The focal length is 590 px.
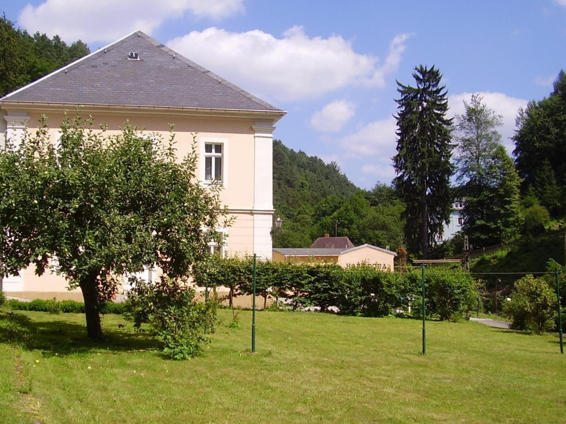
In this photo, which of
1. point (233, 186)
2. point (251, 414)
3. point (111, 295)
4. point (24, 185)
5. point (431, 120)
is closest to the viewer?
point (251, 414)

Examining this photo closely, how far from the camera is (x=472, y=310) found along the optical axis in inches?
1117

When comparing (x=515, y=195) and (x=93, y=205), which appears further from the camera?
(x=515, y=195)

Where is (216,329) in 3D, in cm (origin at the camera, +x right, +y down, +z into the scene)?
(-199, 350, 1771)

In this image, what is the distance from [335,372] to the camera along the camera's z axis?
12201mm

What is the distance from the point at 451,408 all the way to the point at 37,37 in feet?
223

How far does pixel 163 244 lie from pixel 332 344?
588cm

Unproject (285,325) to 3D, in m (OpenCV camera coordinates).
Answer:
(0.09, 3.73, 19.64)

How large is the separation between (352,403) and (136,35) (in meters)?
24.2

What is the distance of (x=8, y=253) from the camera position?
1222 centimetres

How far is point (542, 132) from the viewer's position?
67.5 m

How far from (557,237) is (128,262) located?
144ft

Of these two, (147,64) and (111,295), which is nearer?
(111,295)

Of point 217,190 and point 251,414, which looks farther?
point 217,190

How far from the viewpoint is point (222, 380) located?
35.2 ft

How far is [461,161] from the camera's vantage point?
67.4m

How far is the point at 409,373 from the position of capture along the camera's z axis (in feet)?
41.0

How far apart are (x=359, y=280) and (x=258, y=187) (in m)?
6.24

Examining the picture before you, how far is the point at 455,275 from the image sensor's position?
2475cm

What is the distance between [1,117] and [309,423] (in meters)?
21.8

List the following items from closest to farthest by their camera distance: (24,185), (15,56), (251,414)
(251,414), (24,185), (15,56)

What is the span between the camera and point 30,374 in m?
9.72

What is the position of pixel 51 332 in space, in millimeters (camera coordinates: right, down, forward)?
(-5879, 3069, 14917)
